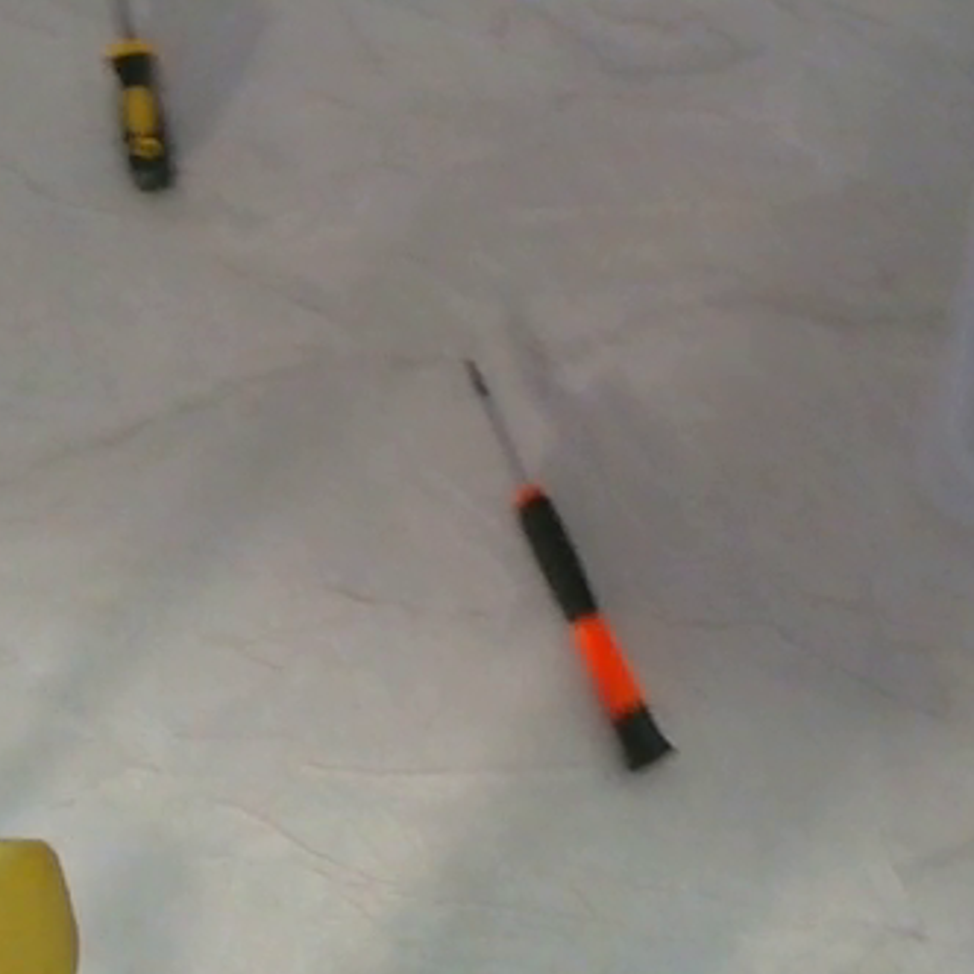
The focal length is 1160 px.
Q: From the camera's view, a person staring at the black-orange screwdriver located at (x=585, y=641) hears 'look at the yellow-black screwdriver located at (x=133, y=92)'. Which way do they turn, left or right?
A: left
Q: When pixel columns are numbered from the right, which object has the smaller column index, the black-orange screwdriver located at (x=585, y=641) or the yellow-black screwdriver located at (x=133, y=92)?
A: the black-orange screwdriver
